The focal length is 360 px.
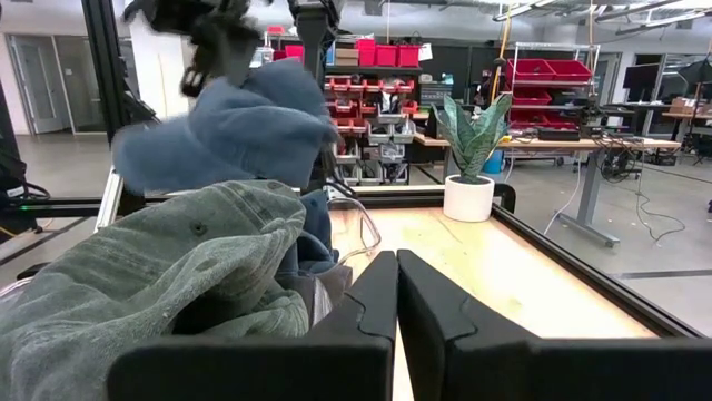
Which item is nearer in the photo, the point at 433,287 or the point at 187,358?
the point at 187,358

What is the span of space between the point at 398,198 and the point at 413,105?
170.7 centimetres

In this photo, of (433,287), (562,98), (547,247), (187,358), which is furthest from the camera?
(562,98)

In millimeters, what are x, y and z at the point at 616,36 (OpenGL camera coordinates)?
(3376, 2164, -4613)

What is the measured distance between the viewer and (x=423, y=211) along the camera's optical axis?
2.482 ft

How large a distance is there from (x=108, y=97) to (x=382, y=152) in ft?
6.005

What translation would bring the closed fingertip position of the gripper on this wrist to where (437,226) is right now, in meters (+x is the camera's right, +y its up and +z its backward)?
(0.141, -0.025, -0.564)

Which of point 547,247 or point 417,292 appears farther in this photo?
point 547,247

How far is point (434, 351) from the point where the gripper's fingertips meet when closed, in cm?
4.4

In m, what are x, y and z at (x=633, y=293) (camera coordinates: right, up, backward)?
(0.335, -0.109, -0.431)

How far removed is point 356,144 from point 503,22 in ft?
11.428

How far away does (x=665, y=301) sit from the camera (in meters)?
2.018

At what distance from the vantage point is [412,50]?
2.209m

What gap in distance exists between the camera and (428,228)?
26.25 inches

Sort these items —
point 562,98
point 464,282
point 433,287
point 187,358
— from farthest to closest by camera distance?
point 562,98 → point 464,282 → point 433,287 → point 187,358

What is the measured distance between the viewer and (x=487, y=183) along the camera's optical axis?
0.710 meters

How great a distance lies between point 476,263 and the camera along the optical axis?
0.535 metres

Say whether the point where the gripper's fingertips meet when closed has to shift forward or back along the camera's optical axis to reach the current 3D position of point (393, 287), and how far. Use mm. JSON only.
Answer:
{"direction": "back", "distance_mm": 31}

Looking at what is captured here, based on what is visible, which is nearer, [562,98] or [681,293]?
[681,293]

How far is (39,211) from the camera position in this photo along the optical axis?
2.392 ft

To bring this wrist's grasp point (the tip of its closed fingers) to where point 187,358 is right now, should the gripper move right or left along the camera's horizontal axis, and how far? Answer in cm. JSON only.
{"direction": "left", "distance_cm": 2.7}

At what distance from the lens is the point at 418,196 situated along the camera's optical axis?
0.813 metres

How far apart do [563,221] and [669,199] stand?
5.220 ft

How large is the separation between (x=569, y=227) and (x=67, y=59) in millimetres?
5968

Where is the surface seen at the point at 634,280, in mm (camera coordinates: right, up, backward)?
(1749, -482, -2237)

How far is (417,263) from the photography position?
0.091m

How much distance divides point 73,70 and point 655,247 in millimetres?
6434
